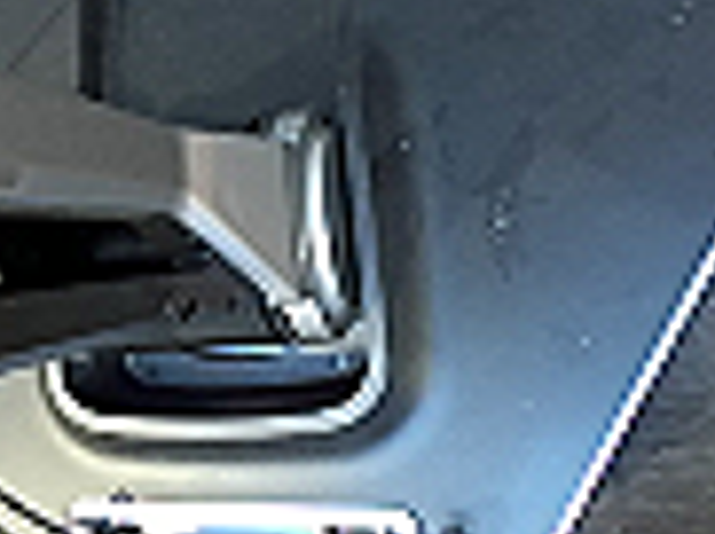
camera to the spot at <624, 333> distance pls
377 mm
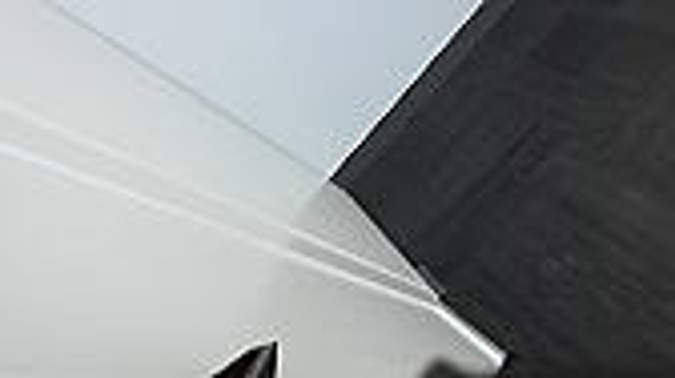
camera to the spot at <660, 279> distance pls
705 mm
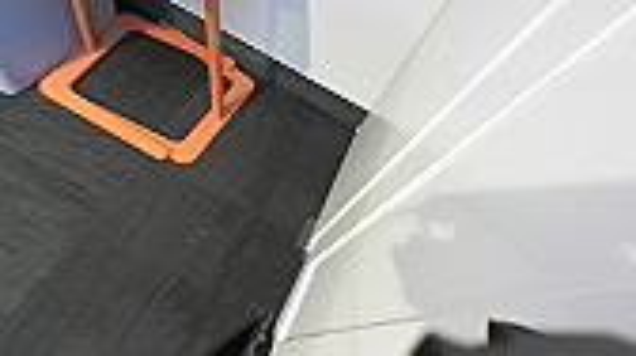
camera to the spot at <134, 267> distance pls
846 mm
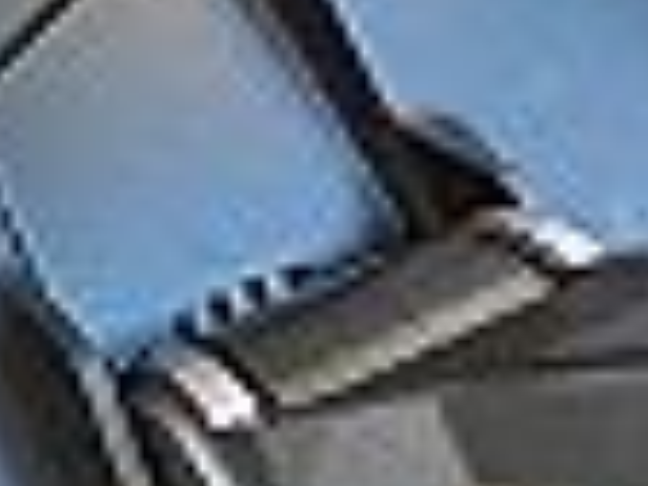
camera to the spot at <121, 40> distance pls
462 mm
